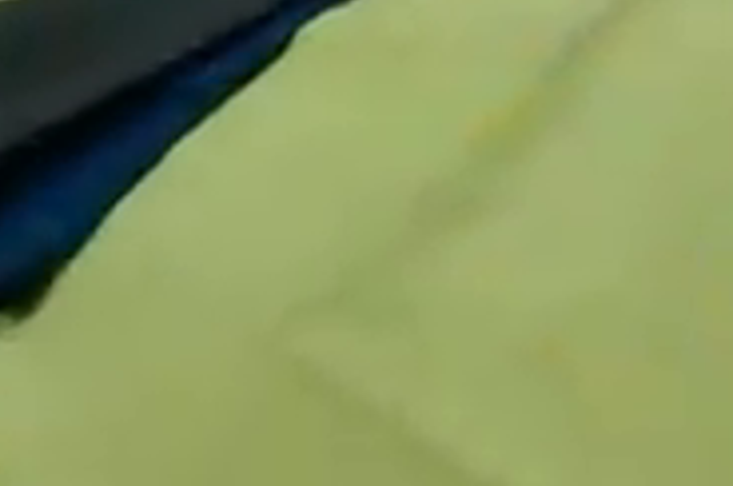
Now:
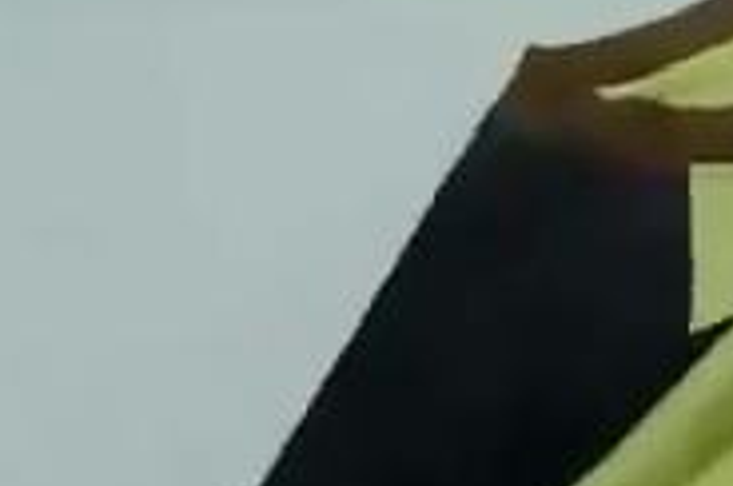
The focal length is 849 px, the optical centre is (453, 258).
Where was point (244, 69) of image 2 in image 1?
out of view
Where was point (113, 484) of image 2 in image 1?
out of view
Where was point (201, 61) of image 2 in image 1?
out of view
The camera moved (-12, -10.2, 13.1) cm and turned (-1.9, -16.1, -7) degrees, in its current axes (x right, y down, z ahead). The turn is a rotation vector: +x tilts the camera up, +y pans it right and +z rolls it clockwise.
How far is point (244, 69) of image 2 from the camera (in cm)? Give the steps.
Match in image 1: out of view, so can't triangulate
Depth ≈ 24.9 cm
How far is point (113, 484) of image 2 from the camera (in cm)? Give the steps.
Match in image 1: out of view, so can't triangulate
Depth ≈ 16.0 cm
